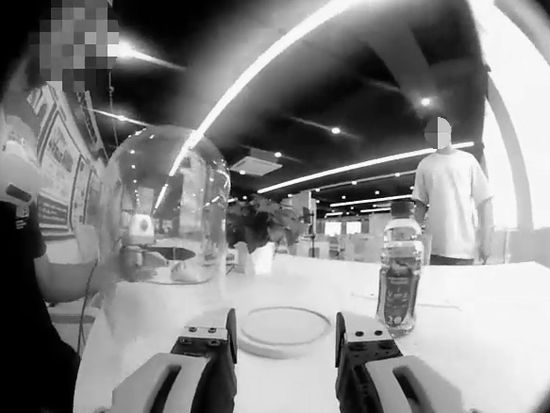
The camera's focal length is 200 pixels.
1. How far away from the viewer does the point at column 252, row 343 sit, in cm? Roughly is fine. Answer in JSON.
{"result_cm": 22}
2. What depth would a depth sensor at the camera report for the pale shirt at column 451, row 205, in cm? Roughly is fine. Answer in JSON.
{"result_cm": 74}
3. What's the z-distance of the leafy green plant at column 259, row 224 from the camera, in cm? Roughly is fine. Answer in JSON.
{"result_cm": 72}
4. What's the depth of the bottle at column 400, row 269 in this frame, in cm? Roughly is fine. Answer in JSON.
{"result_cm": 22}
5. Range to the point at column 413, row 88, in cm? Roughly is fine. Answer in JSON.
{"result_cm": 197}
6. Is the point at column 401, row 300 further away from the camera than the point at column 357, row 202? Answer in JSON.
{"result": false}
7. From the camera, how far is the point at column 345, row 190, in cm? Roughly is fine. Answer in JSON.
{"result_cm": 533}
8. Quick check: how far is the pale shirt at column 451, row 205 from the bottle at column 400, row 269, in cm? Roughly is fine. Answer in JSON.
{"result_cm": 92}
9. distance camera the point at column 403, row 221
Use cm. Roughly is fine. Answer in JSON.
{"result_cm": 24}
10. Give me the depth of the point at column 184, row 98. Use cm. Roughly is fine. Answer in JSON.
{"result_cm": 256}
